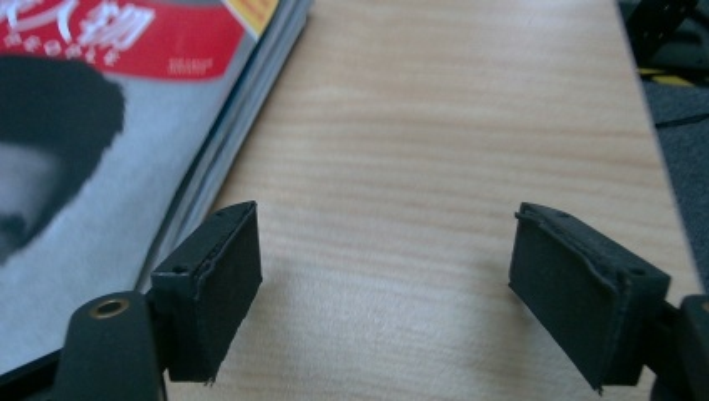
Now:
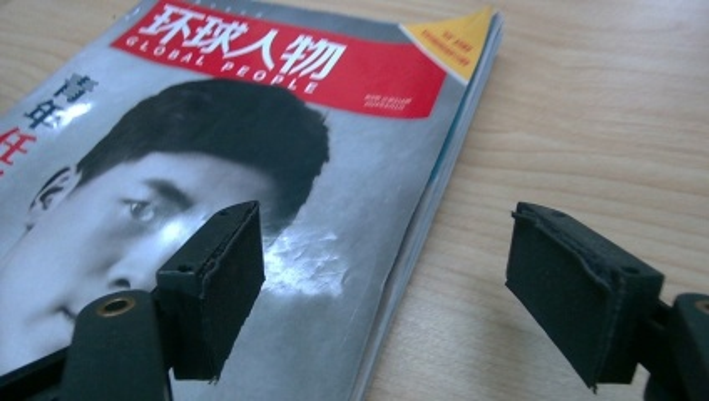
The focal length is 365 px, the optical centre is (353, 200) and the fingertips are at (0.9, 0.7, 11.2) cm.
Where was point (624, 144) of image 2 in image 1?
[424, 90]
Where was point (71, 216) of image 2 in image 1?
out of view
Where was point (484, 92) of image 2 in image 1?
[294, 49]
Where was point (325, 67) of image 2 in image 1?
[129, 35]
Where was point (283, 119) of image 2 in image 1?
[76, 94]
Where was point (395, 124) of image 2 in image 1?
[194, 86]
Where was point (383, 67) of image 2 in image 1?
[191, 30]
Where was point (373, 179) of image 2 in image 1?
[164, 145]
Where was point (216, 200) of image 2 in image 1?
out of view
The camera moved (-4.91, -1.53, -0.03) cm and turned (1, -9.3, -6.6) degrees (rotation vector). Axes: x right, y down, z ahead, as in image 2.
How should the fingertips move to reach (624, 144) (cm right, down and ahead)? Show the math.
Same point in image 1: (424, 90)
Lens distortion: small
Corrected for the turn = (424, 90) rotated by (-1, 9.3, 6.6) degrees = (500, 104)
Shift in x = 500 - 624 = -124 px
Pixels from centre = 500 - 353 = 147 px
Depth = (focal length * move right - pixels from centre * move ahead) / shift = (365 * (-4.91) - 147 * (-0.03)) / (-124) = (-1792.15 - (-4.41)) / (-124) = -1787.74 / (-124) = 14.4 cm
Right of the camera = (x - centre x) * depth / focal length = (624 - 353) * 14.4 / 365 = 10.7 cm
Down from the camera = (y - centre y) * depth / focal length = (144 - 200) * 14.4 / 365 = -2.2 cm
From the fingertips = (right, down, depth) - fingertips = (10.7, -2.2, 14.4) - (0.9, 0.7, 11.2) = (9.8, -2.9, 3.2) cm
Is that point where the fingertips would close? no
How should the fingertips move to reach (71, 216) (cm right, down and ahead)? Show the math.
Same point in image 1: out of view, so can't triangulate
Depth ≈ 14.1 cm
Right of the camera ≈ -11.1 cm
Down from the camera ≈ 0.6 cm
From the fingertips = (right, down, depth) - fingertips = (-11.1, 0.6, 14.1) - (0.9, 0.7, 11.2) = (-12.0, -0.1, 2.9) cm
Is that point where the fingertips would close? no
